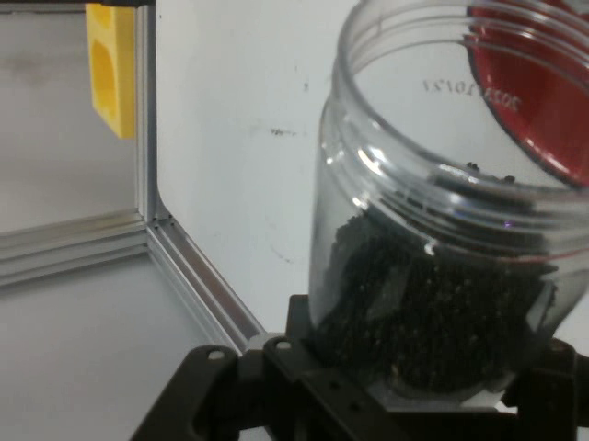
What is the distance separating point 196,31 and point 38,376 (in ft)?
1.59

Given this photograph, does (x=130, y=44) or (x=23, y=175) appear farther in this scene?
(x=23, y=175)

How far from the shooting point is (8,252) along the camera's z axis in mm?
833

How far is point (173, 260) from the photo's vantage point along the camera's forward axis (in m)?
0.88

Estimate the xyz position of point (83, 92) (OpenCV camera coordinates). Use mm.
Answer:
(-563, -343, 1497)

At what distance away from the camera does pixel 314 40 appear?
0.41 meters

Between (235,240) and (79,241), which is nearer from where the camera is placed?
(235,240)

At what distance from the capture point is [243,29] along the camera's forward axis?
48.7 cm

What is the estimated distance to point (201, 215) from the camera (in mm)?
652

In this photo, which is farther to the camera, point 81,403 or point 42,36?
point 42,36

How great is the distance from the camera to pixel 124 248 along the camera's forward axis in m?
0.94

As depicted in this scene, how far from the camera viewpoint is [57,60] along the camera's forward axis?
5.381ft

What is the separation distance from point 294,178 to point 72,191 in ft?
2.54

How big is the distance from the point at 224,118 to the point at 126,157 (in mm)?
754

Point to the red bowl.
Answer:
[542,102]

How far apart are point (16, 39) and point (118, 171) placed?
0.83m

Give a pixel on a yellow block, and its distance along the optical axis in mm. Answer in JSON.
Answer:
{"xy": [111, 66], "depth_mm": 900}

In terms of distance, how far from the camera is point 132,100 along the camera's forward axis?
866 mm

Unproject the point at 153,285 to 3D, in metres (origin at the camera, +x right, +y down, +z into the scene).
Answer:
(-0.229, 0.106, 0.905)
